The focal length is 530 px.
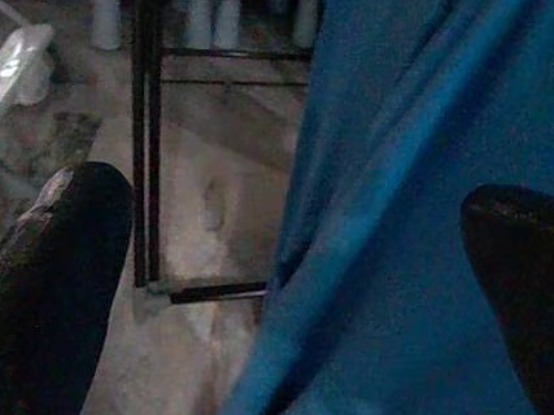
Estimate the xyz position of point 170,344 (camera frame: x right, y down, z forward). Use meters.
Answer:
(-0.146, 0.187, 0.738)

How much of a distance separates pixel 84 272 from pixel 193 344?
0.698 meters

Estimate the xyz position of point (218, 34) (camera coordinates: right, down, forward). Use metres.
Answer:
(-0.141, -0.420, 1.250)

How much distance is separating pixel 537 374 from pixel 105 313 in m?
0.067

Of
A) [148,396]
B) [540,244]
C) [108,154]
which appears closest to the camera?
[540,244]

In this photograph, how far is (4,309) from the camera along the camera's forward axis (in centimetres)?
6.1

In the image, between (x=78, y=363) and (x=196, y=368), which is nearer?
(x=78, y=363)

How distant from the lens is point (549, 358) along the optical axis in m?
0.077

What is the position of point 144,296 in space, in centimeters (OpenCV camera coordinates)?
(-19.4, 13.0, 78.3)

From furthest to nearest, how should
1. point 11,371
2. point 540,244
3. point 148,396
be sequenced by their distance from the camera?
point 148,396 → point 540,244 → point 11,371

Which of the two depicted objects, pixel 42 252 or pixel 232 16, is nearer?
pixel 42 252

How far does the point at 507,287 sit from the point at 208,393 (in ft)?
2.186

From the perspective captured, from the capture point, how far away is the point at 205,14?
1.206 meters

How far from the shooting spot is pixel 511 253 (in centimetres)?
8.7

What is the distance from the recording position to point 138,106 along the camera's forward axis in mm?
670

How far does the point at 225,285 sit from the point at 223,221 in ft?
0.478

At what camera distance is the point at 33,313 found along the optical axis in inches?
2.47

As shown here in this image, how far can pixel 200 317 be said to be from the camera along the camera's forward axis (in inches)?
30.42

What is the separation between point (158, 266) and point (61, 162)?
0.974ft

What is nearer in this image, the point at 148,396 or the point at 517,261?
the point at 517,261

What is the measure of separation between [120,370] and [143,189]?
0.239 m

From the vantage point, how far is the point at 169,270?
2.724 ft

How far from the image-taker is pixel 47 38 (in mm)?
907
